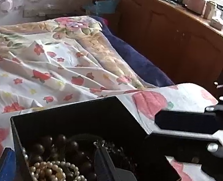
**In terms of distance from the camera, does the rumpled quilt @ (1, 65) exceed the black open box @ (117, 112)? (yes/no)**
yes

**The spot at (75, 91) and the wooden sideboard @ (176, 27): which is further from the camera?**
wooden sideboard @ (176, 27)

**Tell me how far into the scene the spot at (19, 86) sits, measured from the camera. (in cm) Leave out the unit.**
70.0

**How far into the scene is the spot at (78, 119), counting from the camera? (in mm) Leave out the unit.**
236

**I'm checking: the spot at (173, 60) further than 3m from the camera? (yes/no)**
no

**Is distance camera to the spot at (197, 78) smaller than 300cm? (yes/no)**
yes

